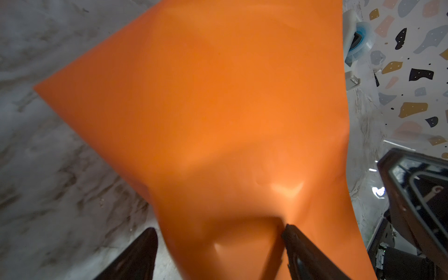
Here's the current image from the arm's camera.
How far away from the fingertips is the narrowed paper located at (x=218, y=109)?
7.0 cm
